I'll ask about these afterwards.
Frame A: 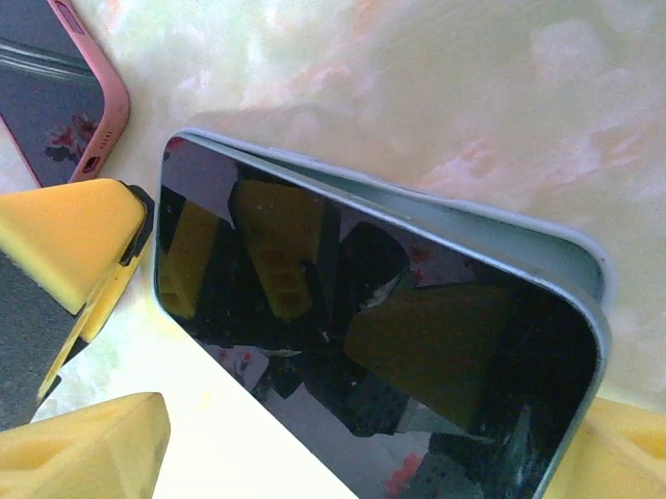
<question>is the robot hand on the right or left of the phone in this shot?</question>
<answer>Left.</answer>
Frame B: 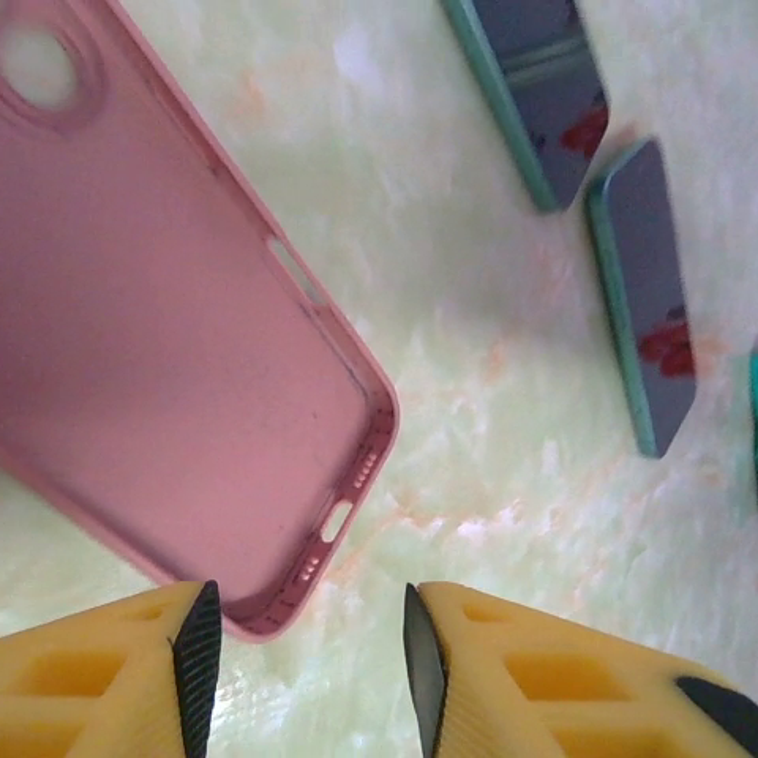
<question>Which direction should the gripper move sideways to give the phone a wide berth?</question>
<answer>Left.</answer>
